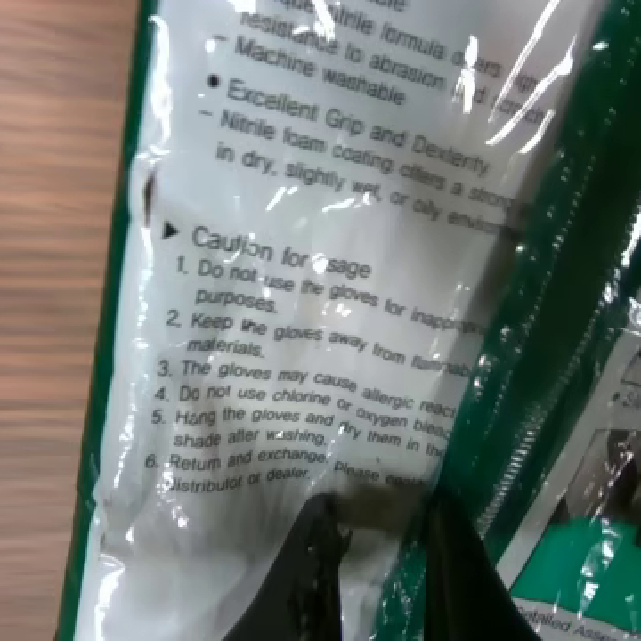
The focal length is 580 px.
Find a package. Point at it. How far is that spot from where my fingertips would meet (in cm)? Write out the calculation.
Where the fingertips would meet: pixel (393, 526), depth ≈ 9.5 cm
Package: pixel (344, 123), depth ≈ 8.2 cm
Ahead = object depth − fingertip depth = 8.2 − 9.5 = -1.3 cm
Right of the fingertips ≈ -0.7 cm
Down from the fingertips ≈ -6.2 cm
Total distance = √(ahead² + right² + down²) = √((-1.3)² + (-0.7)² + (-6.2)²) = 6.4 cm
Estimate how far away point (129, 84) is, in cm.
7.7
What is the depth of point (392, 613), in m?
0.108
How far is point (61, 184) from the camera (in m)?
0.080
